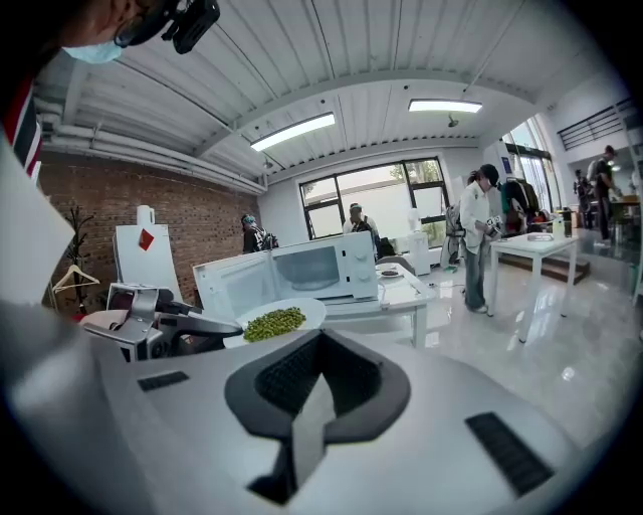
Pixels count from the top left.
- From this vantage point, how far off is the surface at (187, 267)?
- Roughly 5.5 ft from the viewpoint.
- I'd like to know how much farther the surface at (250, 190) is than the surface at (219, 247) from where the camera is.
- Around 2.5 ft, I think.
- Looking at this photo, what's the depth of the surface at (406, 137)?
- 8.3 ft or so.
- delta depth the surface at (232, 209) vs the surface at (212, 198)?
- By about 1.5 ft.
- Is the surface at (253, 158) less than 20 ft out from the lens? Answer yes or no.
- yes
